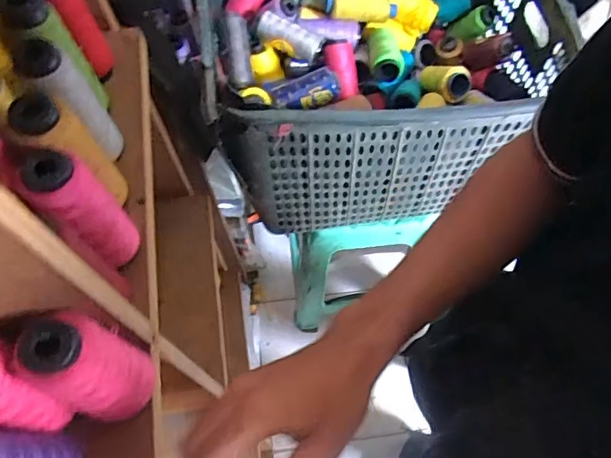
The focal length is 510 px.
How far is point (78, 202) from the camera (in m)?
0.338
